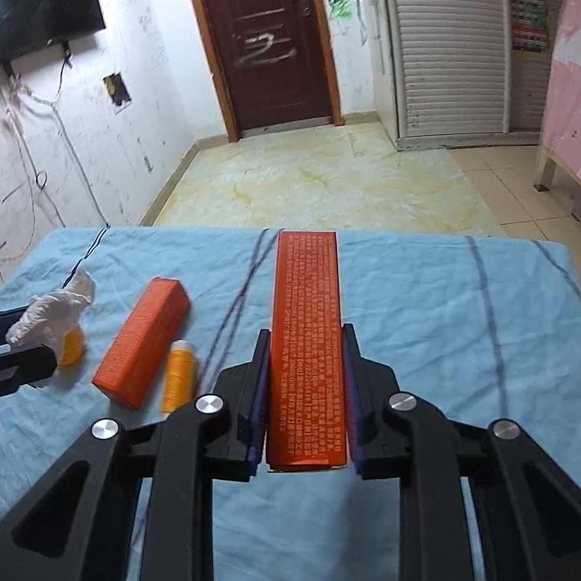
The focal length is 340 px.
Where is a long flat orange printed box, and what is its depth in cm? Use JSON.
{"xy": [307, 332], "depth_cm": 11.0}
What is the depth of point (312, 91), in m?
2.34
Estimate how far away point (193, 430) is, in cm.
6.8
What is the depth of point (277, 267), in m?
0.13
